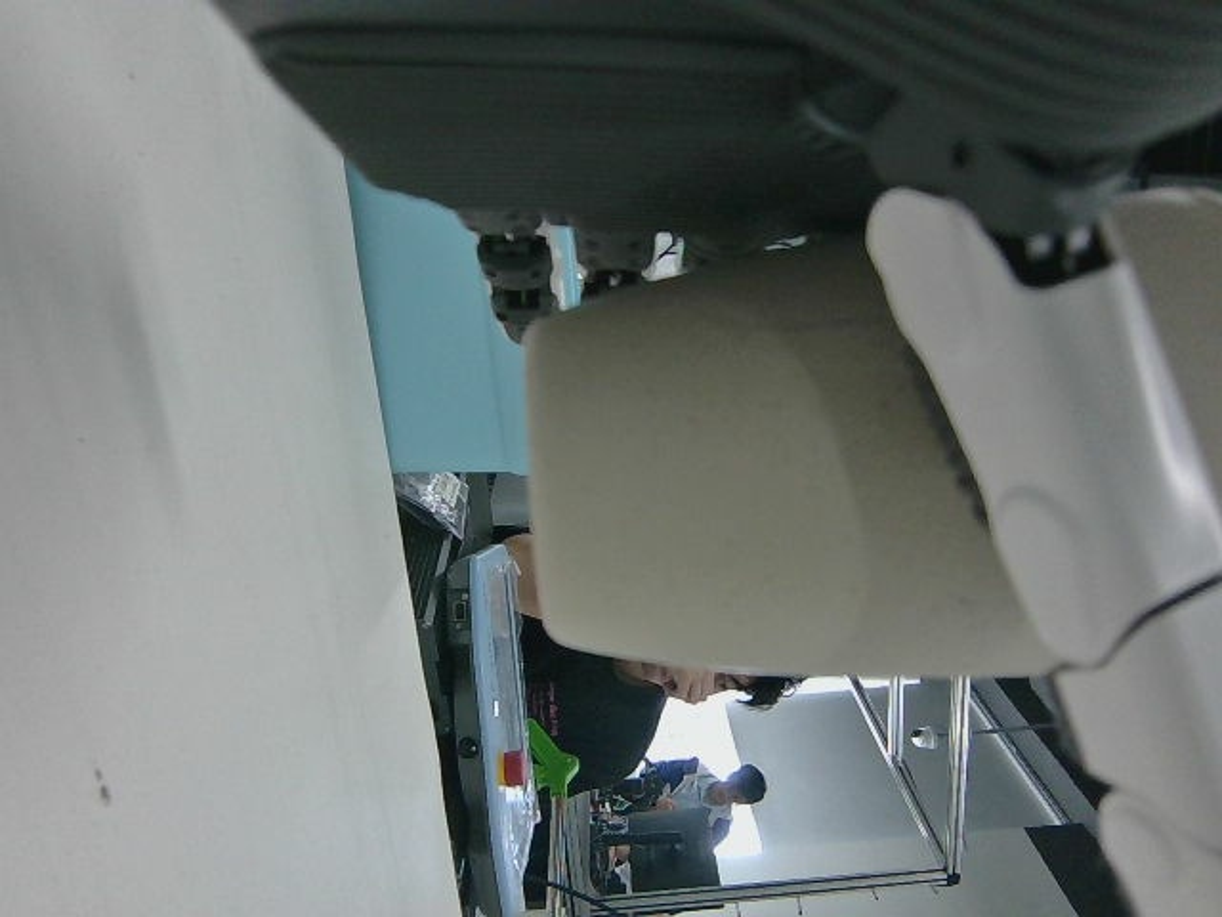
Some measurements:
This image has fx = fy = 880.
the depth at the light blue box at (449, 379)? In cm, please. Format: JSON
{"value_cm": 51.6}
